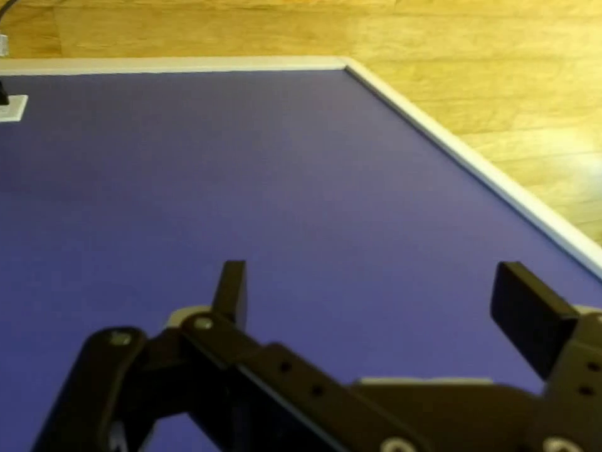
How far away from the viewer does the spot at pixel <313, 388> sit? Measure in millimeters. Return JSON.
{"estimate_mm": 85}

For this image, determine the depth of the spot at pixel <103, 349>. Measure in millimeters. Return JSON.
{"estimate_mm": 101}

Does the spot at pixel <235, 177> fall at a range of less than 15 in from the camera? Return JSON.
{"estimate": false}

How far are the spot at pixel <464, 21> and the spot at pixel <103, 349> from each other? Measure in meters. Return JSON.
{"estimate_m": 1.721}

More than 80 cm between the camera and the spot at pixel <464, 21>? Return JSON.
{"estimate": true}

